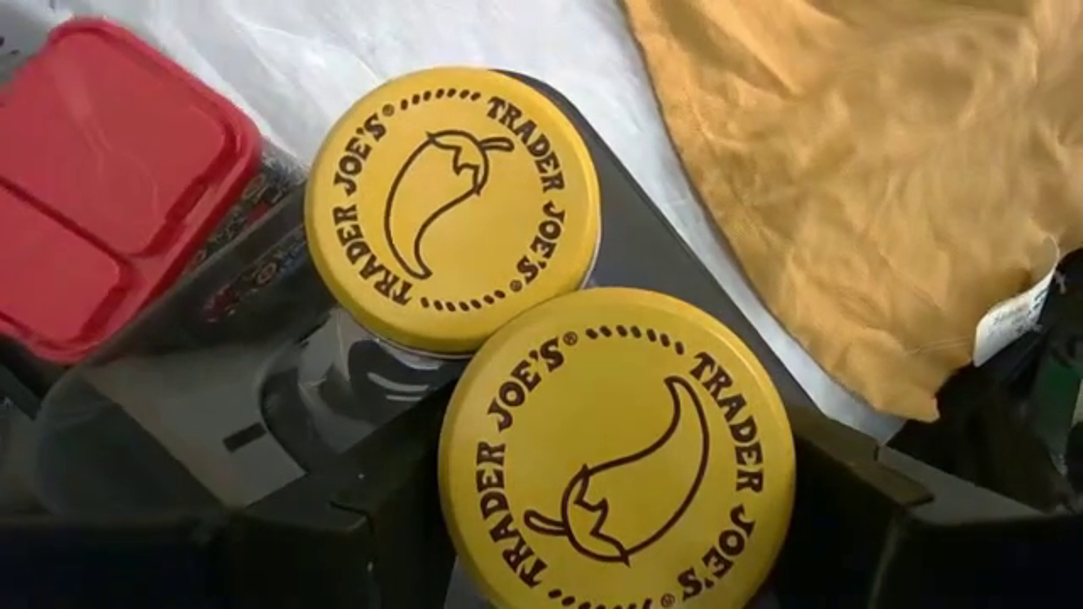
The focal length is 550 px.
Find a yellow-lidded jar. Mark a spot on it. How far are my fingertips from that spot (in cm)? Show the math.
Where the fingertips would meet: pixel (605, 400), depth ≈ 10.9 cm
Yellow-lidded jar: pixel (618, 442), depth ≈ 7.8 cm
Ahead = object depth − fingertip depth = 7.8 − 10.9 = -3.1 cm
Right of the fingertips ≈ -0.1 cm
Down from the fingertips ≈ 0.1 cm
Total distance = √(ahead² + right² + down²) = √((-3.1)² + (-0.1)² + 0.1²) = 3.1 cm
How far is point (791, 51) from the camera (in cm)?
21.3
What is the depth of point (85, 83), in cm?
11.3
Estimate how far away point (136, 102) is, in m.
0.114
